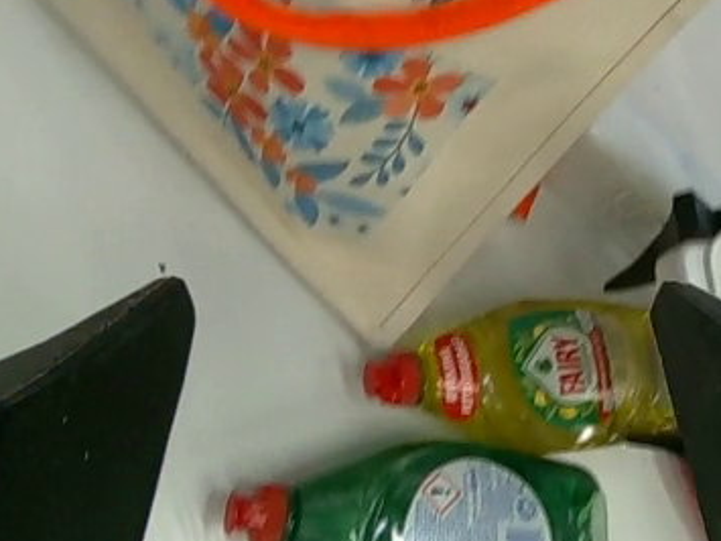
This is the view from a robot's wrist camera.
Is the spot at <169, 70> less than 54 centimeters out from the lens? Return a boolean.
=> True
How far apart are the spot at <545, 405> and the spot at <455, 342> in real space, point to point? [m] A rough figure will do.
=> 0.06 meters.
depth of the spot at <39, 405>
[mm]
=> 100 millimeters.
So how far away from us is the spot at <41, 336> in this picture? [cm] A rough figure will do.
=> 41 centimeters.
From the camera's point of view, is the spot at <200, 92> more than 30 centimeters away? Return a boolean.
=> True
